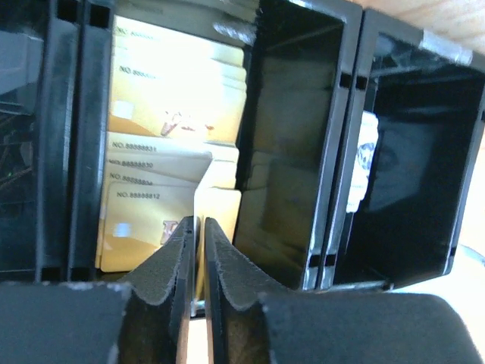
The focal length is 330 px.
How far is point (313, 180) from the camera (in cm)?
16.3
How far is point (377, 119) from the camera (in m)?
0.265
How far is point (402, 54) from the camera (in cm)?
18.1
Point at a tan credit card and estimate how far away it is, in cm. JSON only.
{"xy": [174, 109], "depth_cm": 19.4}
